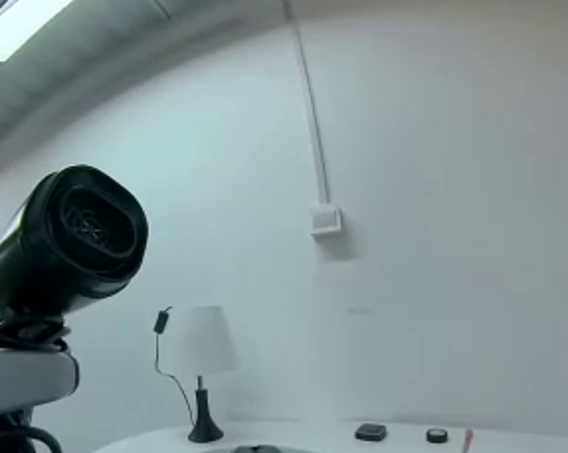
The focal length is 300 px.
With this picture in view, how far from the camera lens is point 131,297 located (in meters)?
1.03

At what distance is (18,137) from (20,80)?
424 mm

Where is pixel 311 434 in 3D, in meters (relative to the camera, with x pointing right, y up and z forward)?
(0.083, -0.529, 0.652)

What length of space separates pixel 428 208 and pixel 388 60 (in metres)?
0.54

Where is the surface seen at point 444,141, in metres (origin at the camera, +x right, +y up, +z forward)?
(0.473, 0.264, 0.858)

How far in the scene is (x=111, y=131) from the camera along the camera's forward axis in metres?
1.30

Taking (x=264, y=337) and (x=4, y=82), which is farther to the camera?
(x=4, y=82)

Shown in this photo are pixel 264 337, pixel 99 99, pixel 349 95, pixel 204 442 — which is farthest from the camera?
pixel 99 99

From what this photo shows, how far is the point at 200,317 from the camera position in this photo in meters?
0.69

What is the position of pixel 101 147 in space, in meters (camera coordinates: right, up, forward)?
(-0.849, 0.410, 1.291)

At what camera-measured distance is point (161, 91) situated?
1.25 metres

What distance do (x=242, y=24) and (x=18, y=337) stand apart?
1442 millimetres

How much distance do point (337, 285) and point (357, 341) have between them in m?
0.17

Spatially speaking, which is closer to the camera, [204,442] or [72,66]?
[204,442]

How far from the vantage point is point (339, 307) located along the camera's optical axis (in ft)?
2.67

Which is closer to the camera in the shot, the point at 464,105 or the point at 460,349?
the point at 460,349

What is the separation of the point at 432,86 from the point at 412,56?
138mm

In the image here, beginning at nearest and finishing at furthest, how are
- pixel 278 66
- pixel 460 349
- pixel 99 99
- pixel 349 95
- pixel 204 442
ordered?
pixel 204 442
pixel 460 349
pixel 349 95
pixel 278 66
pixel 99 99

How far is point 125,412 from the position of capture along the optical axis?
91.0 cm

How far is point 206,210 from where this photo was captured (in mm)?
1019

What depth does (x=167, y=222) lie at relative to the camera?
1059mm

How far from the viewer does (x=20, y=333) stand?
12.1 cm

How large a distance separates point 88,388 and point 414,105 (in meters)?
1.63
